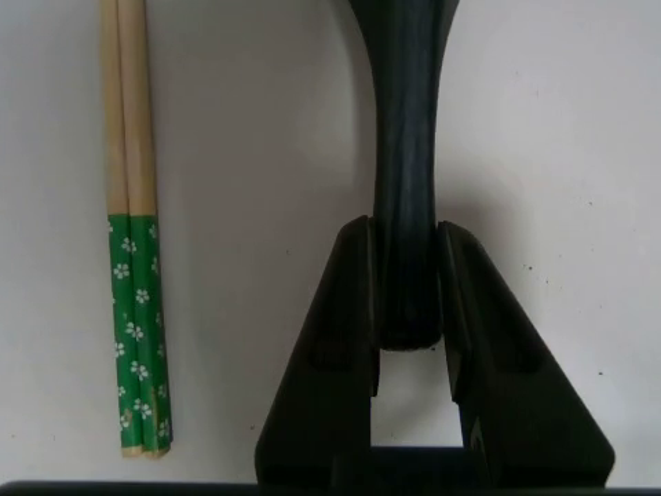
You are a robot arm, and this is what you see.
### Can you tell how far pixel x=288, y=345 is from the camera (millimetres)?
155

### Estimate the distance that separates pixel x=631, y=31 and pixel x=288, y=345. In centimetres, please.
15.4

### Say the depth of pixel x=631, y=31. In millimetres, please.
138

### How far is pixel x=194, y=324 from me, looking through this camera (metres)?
0.157

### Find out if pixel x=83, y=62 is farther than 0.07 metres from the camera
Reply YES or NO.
YES

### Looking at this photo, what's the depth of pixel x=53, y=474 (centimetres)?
15.9

